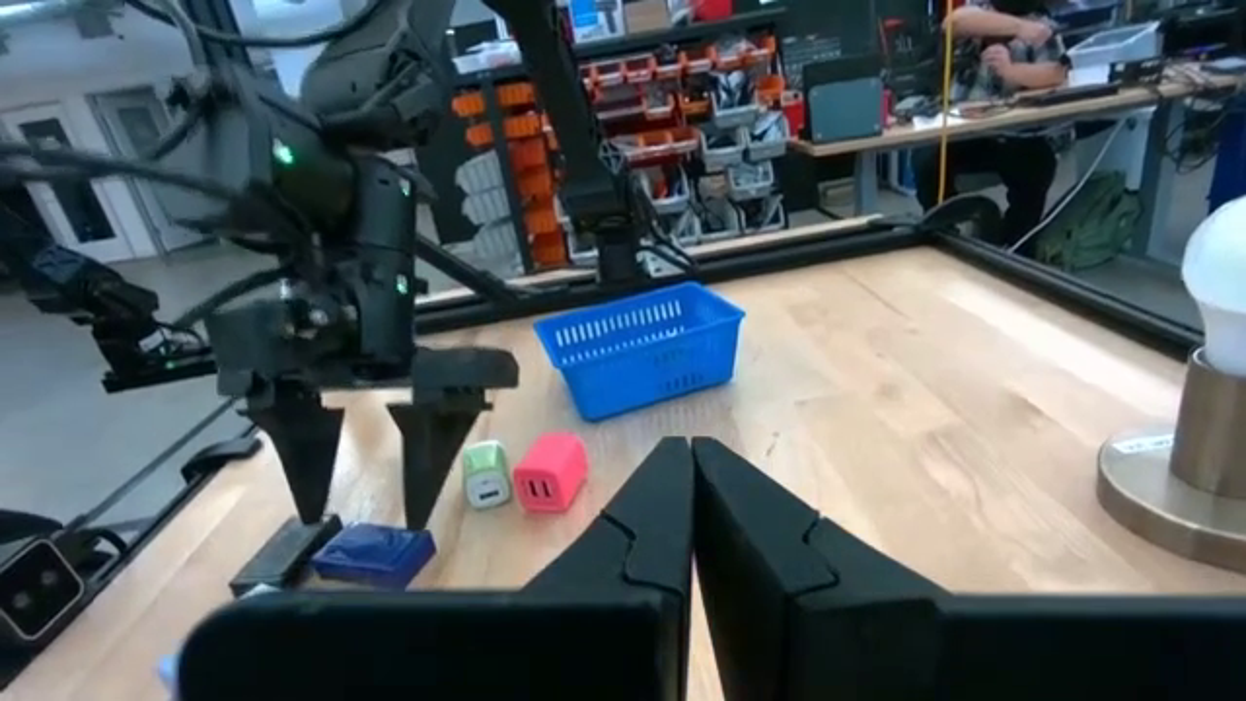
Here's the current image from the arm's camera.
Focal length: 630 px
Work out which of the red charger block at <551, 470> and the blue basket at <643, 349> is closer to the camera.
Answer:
the red charger block
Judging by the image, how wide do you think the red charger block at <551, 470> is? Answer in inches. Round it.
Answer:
2 in
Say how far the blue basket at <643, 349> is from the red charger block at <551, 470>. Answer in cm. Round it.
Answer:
13 cm
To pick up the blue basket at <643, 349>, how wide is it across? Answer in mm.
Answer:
137 mm
